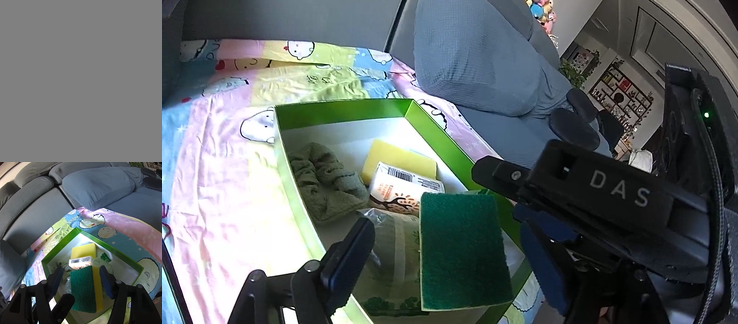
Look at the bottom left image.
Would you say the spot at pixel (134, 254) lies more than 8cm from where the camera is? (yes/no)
Yes.
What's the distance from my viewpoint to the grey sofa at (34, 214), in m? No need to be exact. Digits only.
0.49
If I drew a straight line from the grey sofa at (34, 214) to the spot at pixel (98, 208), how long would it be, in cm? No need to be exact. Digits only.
47
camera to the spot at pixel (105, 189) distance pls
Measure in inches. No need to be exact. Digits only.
16
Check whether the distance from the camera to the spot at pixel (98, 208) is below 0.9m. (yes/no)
Yes.
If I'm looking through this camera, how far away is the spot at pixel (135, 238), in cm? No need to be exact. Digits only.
24
